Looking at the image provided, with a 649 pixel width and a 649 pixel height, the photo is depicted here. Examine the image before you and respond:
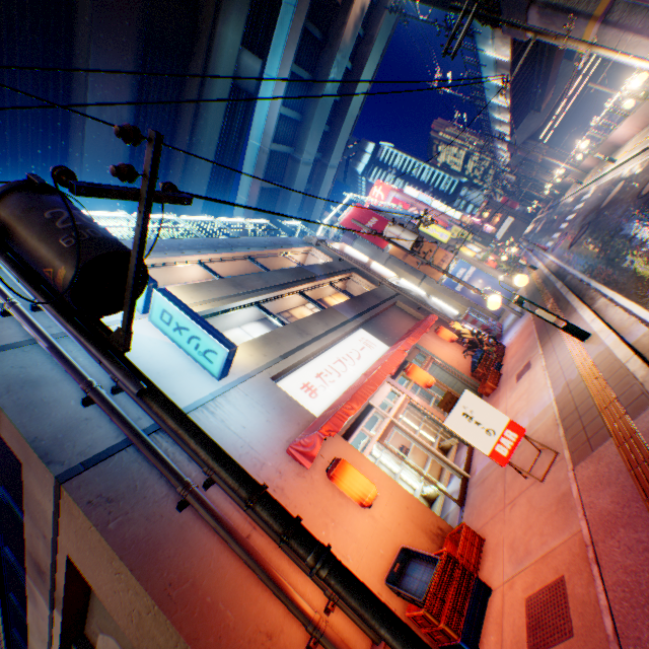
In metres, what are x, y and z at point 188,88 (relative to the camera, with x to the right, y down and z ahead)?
(-9.36, -16.18, 22.27)

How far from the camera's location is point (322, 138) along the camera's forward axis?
36.1 meters

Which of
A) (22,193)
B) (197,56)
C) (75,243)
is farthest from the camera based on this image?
(197,56)

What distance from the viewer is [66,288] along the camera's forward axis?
3076 millimetres

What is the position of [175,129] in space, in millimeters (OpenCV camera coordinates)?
(-10802, -14193, 23594)

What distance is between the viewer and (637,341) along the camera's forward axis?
19.0 feet

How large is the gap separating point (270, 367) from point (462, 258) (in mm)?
20359

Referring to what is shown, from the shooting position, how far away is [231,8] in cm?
2058

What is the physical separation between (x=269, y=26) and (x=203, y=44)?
755 cm

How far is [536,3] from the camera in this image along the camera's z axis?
1530 cm

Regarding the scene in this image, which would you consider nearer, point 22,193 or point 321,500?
point 22,193

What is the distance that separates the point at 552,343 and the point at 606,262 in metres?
3.50

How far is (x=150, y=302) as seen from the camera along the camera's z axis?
820 centimetres

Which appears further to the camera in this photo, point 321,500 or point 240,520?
point 321,500

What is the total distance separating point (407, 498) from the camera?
6.85 m

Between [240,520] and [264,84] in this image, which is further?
[264,84]

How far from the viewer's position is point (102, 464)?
16.4 feet

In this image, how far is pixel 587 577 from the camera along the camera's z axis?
343 centimetres

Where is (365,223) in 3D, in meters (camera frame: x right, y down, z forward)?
(3.24, -7.96, 25.61)

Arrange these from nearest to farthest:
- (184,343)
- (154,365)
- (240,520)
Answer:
(240,520) → (154,365) → (184,343)

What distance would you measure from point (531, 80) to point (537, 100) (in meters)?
5.16

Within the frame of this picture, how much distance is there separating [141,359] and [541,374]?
9.65m

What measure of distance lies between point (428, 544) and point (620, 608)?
12.1 ft
